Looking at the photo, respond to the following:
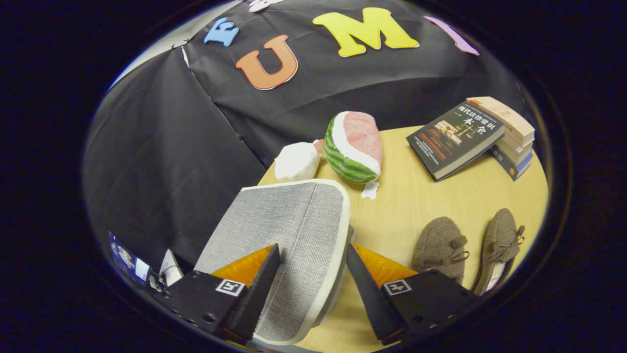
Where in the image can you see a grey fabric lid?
(294,220)

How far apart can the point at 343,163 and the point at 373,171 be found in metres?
0.069

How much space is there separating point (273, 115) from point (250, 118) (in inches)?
6.48

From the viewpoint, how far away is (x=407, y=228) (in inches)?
10.06

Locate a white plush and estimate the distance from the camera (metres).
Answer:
[296,162], 0.433 metres

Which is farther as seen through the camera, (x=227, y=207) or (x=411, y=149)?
(x=227, y=207)

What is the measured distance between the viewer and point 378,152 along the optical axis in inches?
13.53

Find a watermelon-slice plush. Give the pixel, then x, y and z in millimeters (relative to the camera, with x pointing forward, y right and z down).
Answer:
(355, 147), at (339, 83, -82)

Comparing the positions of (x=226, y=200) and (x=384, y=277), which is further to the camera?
(x=226, y=200)

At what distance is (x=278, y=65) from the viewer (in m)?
0.504

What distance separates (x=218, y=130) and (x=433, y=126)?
102.0 cm

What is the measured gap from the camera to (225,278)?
67 mm

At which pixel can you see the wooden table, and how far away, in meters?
(416, 196), 0.296 meters

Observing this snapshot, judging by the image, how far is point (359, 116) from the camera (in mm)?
426

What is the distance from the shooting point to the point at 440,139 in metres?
0.291

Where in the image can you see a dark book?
(453,139)

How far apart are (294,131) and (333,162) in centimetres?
48.0

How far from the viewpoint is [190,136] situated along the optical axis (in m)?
0.628

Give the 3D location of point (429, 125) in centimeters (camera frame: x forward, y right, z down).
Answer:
(33.9, 31.7, -17.5)

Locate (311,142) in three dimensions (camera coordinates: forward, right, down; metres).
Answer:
(0.790, -0.035, -0.218)

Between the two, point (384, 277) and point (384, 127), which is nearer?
point (384, 277)

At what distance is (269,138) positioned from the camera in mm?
849
